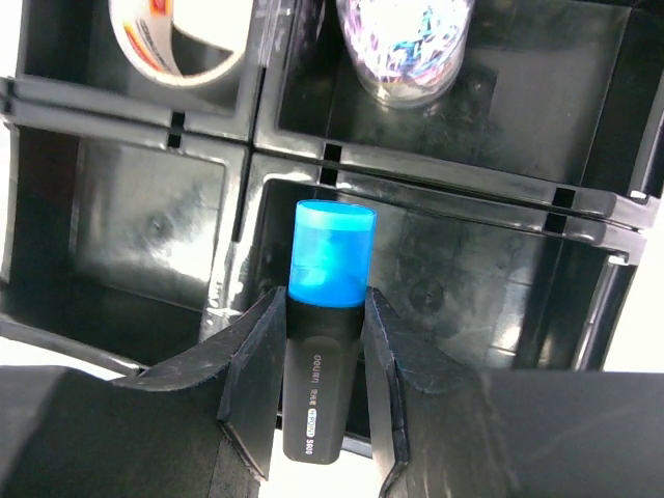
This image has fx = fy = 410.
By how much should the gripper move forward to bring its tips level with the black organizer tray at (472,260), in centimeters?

6.2 cm

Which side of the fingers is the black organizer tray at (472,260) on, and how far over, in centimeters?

right 8.0 cm

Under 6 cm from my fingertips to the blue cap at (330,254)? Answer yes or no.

yes

